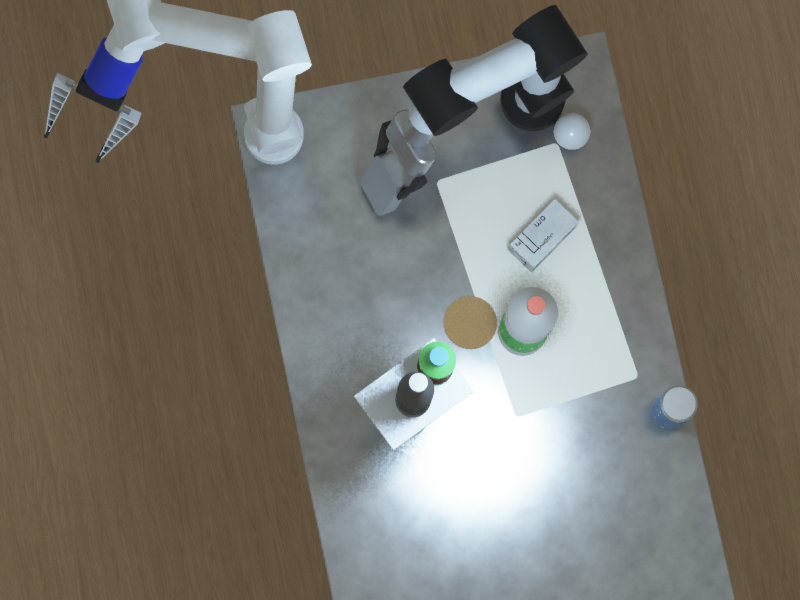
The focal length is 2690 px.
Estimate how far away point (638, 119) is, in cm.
590.3
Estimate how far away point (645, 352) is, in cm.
488.0
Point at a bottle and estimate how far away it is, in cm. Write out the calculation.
Location: (527, 321)
Endpoints: (505, 310), (549, 332)
Size in pixels = sqrt((549 - 505)^2 + (332 - 310)^2) = 49 px
Actual size ≈ 8.4 cm
Distance = focal length * actual size / size in pixels = 2690 * 8.4 / 49 = 461.1 cm
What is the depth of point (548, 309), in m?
4.612
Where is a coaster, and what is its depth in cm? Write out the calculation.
Location: (470, 322)
Endpoints: (444, 322), (496, 322)
Size in pixels = 496 - 444 = 52 px
Actual size ≈ 9.4 cm
Distance = focal length * actual size / size in pixels = 2690 * 9.4 / 52 = 486.3 cm
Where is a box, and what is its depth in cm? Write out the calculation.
Location: (543, 235)
Endpoints: (519, 259), (567, 211)
Size in pixels = sqrt((567 - 519)^2 + (259 - 211)^2) = 68 px
Actual size ≈ 12.6 cm
Distance = focal length * actual size / size in pixels = 2690 * 12.6 / 68 = 498.4 cm
